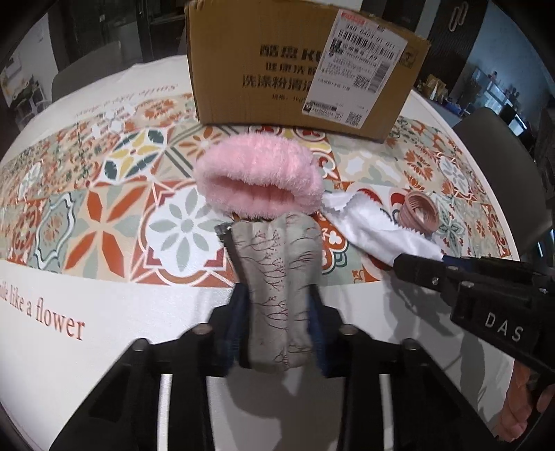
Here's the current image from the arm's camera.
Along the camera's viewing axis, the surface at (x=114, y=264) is 13.4 cm out.
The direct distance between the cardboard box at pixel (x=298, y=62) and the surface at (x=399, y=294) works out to 21.8 cm.
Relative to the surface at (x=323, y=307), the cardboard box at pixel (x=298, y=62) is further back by 4.9 cm.
